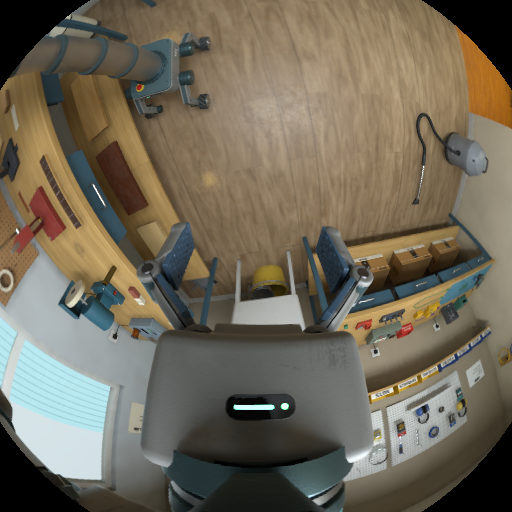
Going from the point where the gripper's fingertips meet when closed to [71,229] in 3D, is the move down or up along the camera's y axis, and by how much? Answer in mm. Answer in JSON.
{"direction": "up", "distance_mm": 100}

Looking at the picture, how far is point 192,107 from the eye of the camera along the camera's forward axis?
0.89 m

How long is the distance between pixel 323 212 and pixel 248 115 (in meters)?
0.98

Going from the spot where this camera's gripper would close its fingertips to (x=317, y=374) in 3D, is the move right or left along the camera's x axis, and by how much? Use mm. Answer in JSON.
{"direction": "right", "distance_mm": 18}

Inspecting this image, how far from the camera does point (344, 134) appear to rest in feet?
3.31

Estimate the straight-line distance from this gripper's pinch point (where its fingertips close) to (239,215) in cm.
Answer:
141.1

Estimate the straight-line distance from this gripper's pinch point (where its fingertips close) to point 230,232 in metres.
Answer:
1.51

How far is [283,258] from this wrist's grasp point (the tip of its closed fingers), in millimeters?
1730

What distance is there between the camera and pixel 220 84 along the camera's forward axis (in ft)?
2.61

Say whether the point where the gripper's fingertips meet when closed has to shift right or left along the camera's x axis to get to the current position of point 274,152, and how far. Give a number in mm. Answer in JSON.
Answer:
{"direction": "right", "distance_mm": 130}

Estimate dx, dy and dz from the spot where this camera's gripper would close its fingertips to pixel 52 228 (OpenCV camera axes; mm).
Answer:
(-922, -109, 318)

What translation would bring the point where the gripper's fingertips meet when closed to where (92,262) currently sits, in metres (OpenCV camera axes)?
(-0.790, 0.047, 0.505)

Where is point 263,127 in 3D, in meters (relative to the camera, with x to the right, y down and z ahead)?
(0.050, -0.857, 1.020)

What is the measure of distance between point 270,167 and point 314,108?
0.55 meters

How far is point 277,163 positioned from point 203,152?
537 millimetres

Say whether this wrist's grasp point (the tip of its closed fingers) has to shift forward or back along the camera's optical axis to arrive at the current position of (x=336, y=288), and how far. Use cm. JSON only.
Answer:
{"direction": "back", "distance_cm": 2.7}

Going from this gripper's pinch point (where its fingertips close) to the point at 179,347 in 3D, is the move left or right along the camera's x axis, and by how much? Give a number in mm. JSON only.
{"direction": "left", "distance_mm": 24}

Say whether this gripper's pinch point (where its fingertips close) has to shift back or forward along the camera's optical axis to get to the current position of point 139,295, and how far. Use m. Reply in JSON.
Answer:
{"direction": "forward", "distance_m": 0.646}

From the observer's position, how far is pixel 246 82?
0.80m

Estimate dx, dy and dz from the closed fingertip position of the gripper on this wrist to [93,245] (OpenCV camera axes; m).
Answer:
(-0.696, -0.030, 0.435)
